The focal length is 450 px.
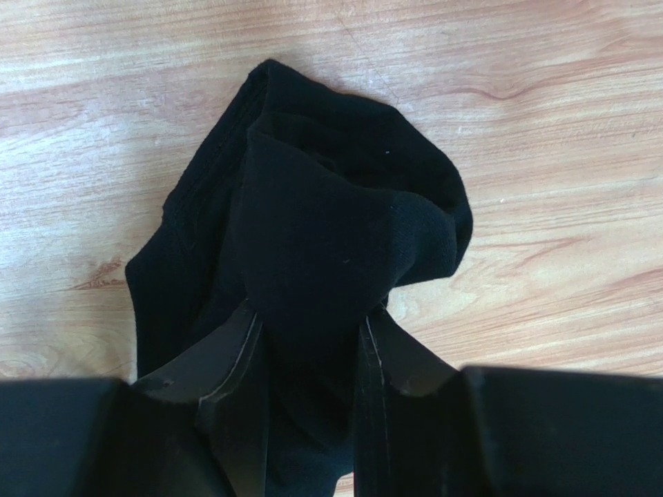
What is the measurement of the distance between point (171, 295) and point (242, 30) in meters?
0.093

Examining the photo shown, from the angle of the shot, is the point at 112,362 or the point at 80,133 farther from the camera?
the point at 112,362

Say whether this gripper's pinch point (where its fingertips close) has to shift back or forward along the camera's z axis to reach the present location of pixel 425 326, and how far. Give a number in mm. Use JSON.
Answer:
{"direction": "forward", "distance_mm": 46}

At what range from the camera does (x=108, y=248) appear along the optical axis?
163mm

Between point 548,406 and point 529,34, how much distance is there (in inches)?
5.88

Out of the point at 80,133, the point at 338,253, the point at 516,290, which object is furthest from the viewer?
the point at 516,290

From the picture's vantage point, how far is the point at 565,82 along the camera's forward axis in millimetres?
156

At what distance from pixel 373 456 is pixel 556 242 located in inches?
5.67

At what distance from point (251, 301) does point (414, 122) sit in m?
0.083

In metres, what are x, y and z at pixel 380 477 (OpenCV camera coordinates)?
(0.007, 0.035, 0.068)

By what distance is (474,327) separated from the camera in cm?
19.8

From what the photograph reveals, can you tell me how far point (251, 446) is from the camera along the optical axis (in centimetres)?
8.9

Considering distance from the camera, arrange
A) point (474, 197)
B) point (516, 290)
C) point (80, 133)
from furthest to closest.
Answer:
point (516, 290), point (474, 197), point (80, 133)

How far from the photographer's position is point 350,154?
153mm

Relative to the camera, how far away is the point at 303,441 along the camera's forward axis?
147mm

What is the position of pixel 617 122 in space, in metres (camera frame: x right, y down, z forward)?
(0.103, -0.046, 0.164)

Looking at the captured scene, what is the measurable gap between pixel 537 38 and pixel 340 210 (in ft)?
0.298

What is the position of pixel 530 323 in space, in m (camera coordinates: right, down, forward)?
(0.087, 0.033, 0.200)

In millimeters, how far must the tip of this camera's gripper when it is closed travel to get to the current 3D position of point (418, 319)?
65

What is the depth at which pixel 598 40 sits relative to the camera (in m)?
0.151

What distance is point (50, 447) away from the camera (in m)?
0.030

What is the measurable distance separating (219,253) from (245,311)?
4.5 centimetres

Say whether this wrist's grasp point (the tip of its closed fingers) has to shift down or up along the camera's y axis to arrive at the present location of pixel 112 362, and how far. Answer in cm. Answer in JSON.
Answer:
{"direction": "down", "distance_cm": 3.3}

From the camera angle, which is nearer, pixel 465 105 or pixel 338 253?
pixel 338 253

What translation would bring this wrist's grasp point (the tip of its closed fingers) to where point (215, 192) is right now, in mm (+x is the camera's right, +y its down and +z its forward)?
(-31, -36, 1)

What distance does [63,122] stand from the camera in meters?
0.143

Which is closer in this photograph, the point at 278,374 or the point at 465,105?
the point at 278,374
